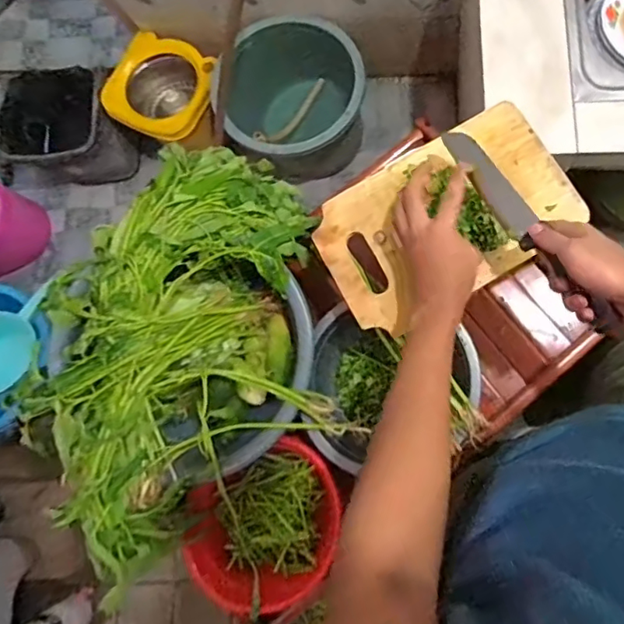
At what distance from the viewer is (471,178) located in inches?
21.40

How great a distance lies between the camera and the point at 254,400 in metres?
0.79

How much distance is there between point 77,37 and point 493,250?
63.66 inches

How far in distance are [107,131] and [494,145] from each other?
1178 mm

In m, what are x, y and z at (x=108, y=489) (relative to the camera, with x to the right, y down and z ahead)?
(-0.202, 0.177, 0.674)

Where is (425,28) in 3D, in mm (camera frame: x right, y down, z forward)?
(269, -680, 1205)

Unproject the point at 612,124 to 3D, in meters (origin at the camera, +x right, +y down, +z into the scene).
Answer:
(0.432, -0.268, 0.696)

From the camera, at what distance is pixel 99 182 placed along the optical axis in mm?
1618

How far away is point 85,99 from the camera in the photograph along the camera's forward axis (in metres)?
1.46

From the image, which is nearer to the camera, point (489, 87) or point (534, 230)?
point (534, 230)

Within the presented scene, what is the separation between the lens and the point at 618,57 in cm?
72.4

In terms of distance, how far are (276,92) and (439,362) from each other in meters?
1.12

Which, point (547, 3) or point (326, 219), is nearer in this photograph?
point (326, 219)

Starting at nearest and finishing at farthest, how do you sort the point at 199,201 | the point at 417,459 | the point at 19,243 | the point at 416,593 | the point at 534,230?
the point at 416,593 → the point at 417,459 → the point at 534,230 → the point at 199,201 → the point at 19,243

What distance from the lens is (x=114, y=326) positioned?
69.8 cm

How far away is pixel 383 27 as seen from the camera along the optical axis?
1.23 meters

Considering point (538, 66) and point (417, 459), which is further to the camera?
point (538, 66)

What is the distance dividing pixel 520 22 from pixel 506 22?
23mm

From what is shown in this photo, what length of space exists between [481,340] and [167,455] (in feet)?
1.43

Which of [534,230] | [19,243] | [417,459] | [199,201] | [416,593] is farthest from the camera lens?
[19,243]

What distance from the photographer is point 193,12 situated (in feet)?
4.13

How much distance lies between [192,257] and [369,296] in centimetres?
24.4

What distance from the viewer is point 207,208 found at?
2.343 ft
